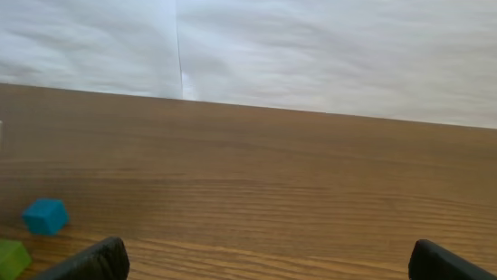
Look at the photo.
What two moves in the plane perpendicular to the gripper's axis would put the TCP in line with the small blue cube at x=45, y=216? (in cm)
Left by 22.8 cm; down by 11.5 cm.
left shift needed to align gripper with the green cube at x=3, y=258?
Yes.
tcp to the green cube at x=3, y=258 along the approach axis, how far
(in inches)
4.2 in.
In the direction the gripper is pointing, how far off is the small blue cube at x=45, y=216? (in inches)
6.3 in.
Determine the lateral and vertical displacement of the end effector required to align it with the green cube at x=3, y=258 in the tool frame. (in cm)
Left by 23.0 cm; down by 11.9 cm.
